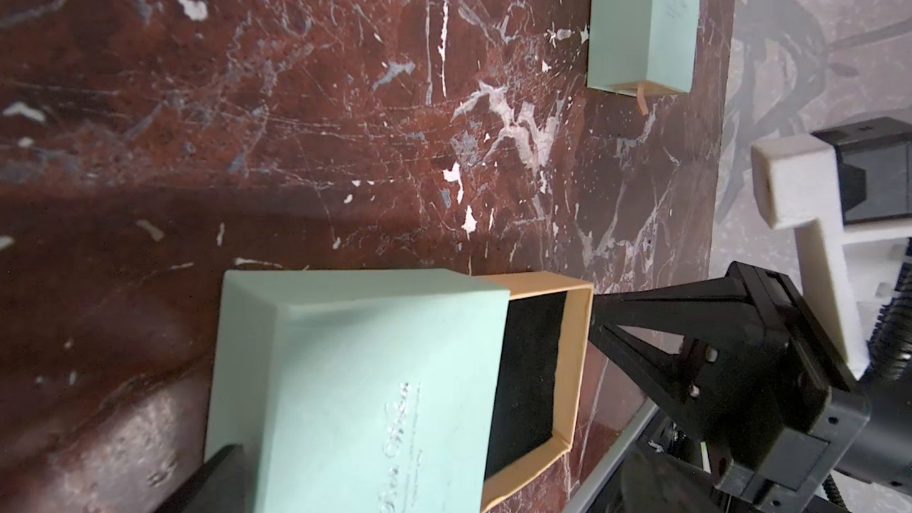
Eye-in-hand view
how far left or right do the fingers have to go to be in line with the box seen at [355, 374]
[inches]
Left by 0.8 inches.

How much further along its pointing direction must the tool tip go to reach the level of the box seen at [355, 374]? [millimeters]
20 millimeters.

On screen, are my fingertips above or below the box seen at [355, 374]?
Below.

